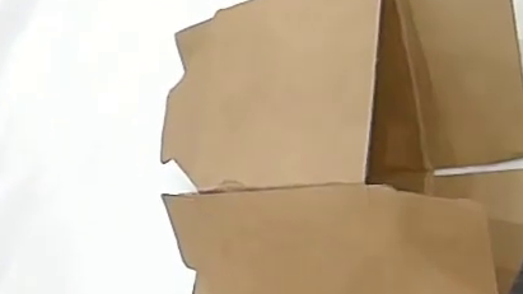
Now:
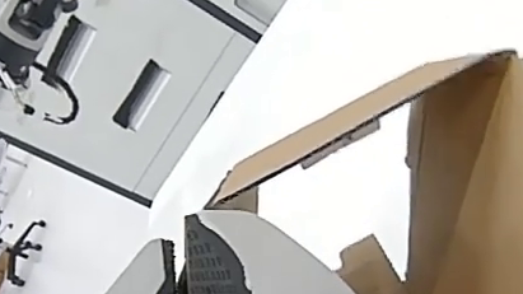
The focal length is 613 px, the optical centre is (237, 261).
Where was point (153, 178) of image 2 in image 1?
out of view
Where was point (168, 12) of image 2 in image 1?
out of view
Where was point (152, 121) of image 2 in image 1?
out of view
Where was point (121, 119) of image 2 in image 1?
out of view
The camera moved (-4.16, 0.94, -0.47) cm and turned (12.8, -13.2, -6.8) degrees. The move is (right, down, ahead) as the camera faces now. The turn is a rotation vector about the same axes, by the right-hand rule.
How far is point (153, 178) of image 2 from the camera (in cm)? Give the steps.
Match in image 1: out of view, so can't triangulate
Depth by eye ≈ 114.1 cm
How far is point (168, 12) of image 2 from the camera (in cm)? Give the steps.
Match in image 1: out of view, so can't triangulate
Depth by eye ≈ 94.7 cm
